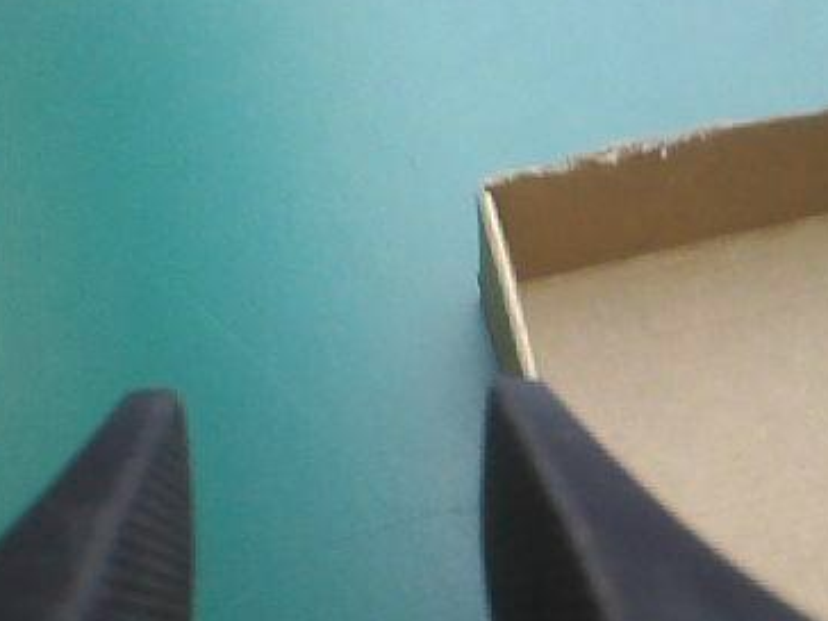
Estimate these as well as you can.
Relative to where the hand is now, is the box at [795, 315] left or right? right
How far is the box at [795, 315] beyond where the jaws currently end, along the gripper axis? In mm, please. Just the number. 285
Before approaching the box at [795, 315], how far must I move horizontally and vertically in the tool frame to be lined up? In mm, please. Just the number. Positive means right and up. (182, -135)
